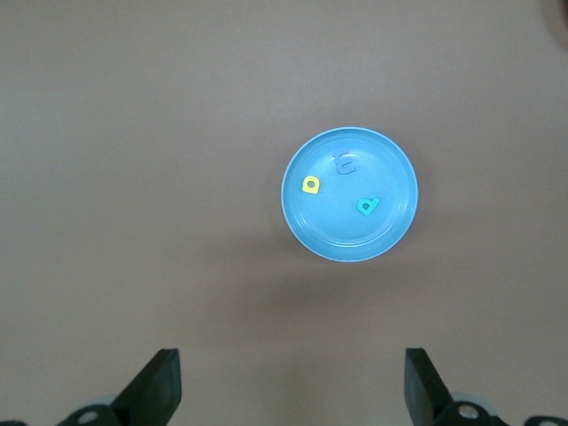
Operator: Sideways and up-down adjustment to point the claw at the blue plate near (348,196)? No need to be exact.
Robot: 56 mm right, then 51 mm up
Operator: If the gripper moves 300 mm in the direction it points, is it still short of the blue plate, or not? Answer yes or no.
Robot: yes
